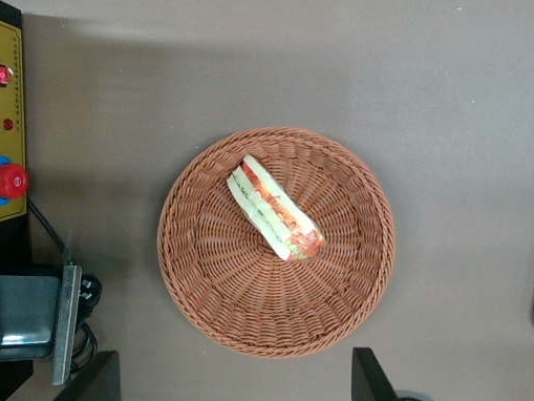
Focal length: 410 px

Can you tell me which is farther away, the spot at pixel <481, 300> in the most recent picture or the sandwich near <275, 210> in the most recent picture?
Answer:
That would be the spot at pixel <481, 300> in the most recent picture.
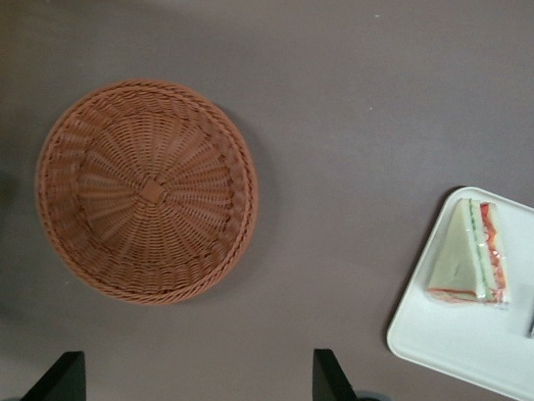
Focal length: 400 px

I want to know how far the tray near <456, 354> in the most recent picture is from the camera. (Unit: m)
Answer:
The depth is 0.55 m.
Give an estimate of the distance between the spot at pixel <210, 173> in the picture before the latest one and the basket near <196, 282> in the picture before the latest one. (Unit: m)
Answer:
Roughly 0.14 m.
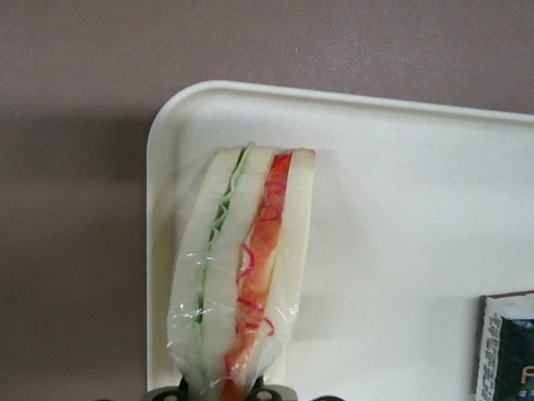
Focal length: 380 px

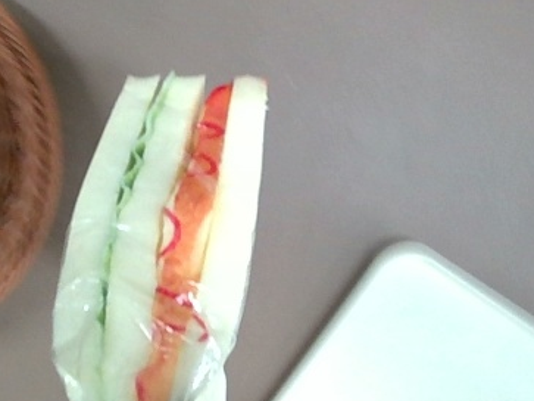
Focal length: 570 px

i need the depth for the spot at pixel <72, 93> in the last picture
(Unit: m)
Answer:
The camera is 0.39 m from the spot at pixel <72, 93> in the last picture.
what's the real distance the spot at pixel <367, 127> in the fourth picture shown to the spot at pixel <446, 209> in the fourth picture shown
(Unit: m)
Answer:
approx 0.09 m
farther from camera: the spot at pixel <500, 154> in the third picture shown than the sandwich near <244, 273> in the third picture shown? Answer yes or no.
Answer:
Yes.
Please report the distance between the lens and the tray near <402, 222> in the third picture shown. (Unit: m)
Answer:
Roughly 0.18 m from the viewpoint.
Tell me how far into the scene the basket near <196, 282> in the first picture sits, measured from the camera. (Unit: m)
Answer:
It's about 0.51 m away.
